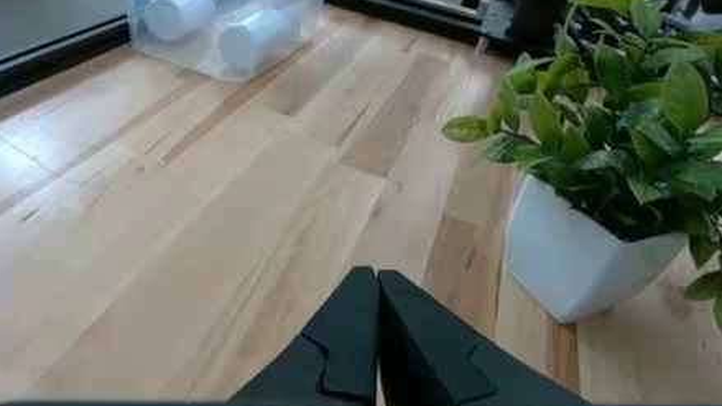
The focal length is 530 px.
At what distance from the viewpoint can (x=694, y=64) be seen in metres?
0.25

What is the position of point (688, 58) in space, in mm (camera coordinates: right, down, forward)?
(138, -61, 232)

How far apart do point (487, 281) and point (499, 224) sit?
0.07 metres

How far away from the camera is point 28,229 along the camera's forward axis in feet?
0.93

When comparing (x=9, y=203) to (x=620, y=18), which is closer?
(x=620, y=18)

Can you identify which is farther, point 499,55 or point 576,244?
point 499,55

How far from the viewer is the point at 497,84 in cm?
61.7

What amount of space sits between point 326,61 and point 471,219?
0.893 feet

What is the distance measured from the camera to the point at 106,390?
0.724ft

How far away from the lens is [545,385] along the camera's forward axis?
6.3cm

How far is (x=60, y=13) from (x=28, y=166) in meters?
3.12

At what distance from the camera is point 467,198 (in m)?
0.40

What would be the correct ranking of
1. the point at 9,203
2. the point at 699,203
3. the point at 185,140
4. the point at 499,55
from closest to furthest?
the point at 699,203 → the point at 9,203 → the point at 185,140 → the point at 499,55

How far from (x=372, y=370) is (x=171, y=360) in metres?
0.20

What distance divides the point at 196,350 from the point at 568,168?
19.4cm

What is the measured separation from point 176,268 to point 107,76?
0.24m

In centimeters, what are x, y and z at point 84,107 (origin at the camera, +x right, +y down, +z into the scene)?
(-21.0, -7.3, 39.3)

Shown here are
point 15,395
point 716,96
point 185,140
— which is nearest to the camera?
point 15,395

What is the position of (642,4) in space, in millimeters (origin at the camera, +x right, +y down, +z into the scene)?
(130, -92, 252)

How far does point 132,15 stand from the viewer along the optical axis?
0.47 metres

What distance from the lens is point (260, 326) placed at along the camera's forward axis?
0.27 meters

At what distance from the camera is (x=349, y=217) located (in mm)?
355

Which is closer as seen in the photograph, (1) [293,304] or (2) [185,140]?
(1) [293,304]
